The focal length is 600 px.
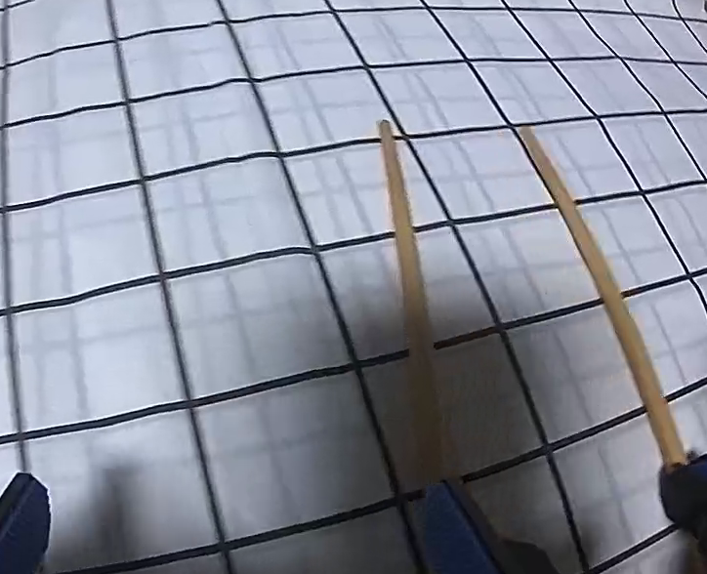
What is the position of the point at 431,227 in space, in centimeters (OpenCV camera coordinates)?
(2.6, -1.9, 19.4)

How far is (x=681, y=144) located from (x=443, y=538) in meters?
0.229

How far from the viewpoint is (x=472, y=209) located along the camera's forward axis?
20.2 cm

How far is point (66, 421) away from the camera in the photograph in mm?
142

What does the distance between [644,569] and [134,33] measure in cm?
26.7

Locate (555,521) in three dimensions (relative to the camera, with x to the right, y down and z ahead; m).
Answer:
(0.059, 0.064, 0.154)

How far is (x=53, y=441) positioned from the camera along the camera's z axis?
0.139 m

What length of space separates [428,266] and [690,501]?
110mm

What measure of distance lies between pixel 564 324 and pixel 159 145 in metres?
0.147

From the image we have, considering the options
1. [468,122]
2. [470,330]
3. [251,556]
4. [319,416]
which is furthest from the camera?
[468,122]

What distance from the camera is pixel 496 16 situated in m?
0.268

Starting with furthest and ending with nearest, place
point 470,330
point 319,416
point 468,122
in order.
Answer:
1. point 468,122
2. point 470,330
3. point 319,416

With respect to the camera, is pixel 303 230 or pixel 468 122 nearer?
pixel 303 230

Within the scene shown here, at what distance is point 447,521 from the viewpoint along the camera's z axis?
0.342 feet

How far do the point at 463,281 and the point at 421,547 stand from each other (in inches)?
3.21

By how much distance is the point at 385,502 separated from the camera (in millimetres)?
148

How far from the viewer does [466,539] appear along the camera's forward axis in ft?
0.314

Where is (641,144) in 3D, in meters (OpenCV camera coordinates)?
(0.130, -0.063, 0.240)

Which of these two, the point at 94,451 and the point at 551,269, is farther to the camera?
the point at 551,269

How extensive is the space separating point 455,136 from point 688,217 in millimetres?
108

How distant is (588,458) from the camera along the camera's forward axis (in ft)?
0.541

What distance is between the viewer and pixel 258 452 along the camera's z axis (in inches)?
5.85

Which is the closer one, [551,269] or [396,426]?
[396,426]
